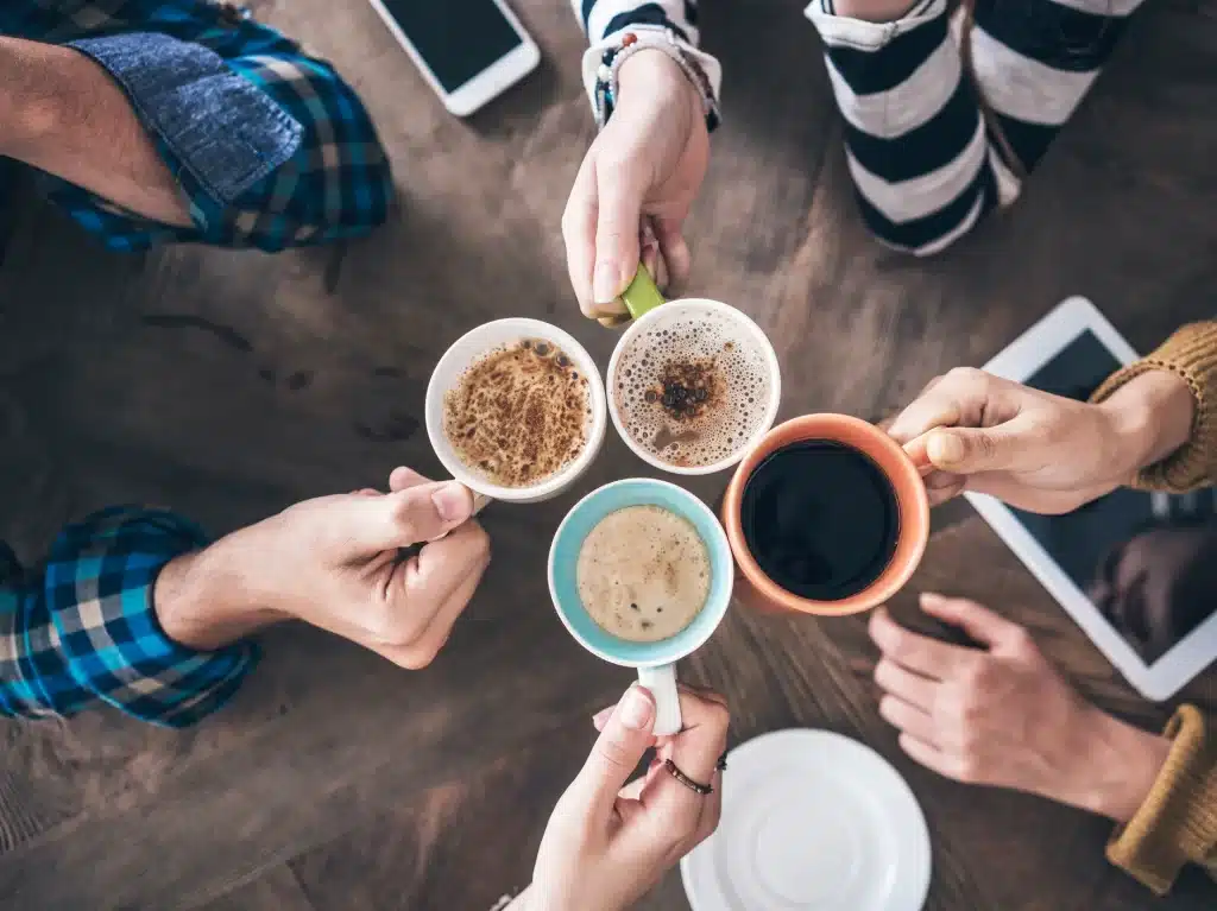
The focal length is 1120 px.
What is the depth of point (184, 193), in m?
0.580
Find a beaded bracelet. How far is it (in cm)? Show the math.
Location: (629, 51)
Opposite edges: (597, 69), (708, 80)
Span in the image = sqrt((708 - 597)**2 + (80 - 69)**2) = 112 px
Physical span ~ 5.8 cm
Distance from the camera = focal length * physical span / span in the image = 1120 * 5.8 / 112 = 58.0 cm
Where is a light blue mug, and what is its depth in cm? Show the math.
Location: (603, 639)
Opposite edges: (619, 481), (670, 734)
Span in the image = sqrt((670 - 619)**2 + (734 - 481)**2) = 258 px
Physical span ~ 12.7 cm
Distance from the camera = focal length * physical span / span in the image = 1120 * 12.7 / 258 = 55.1 cm
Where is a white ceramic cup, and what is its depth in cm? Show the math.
Location: (678, 314)
Opposite edges: (639, 267), (742, 457)
Span in the image = sqrt((742 - 639)**2 + (457 - 267)**2) = 216 px
Physical span ~ 10.3 cm
Distance from the camera = focal length * physical span / span in the image = 1120 * 10.3 / 216 = 53.4 cm
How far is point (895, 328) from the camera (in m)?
0.686
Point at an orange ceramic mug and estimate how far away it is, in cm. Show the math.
Location: (905, 503)
Opposite edges: (737, 593), (905, 454)
Span in the image = sqrt((905 - 737)**2 + (593 - 454)**2) = 218 px
Physical span ~ 9.7 cm
Distance from the camera = focal length * physical span / span in the image = 1120 * 9.7 / 218 = 49.8 cm
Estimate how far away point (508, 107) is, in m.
0.712
